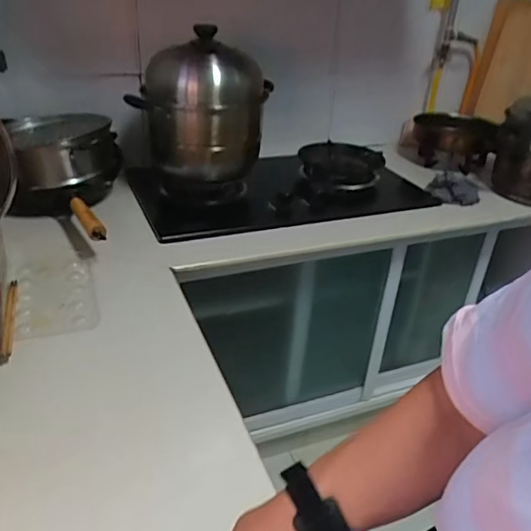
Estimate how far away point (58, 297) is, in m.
0.870
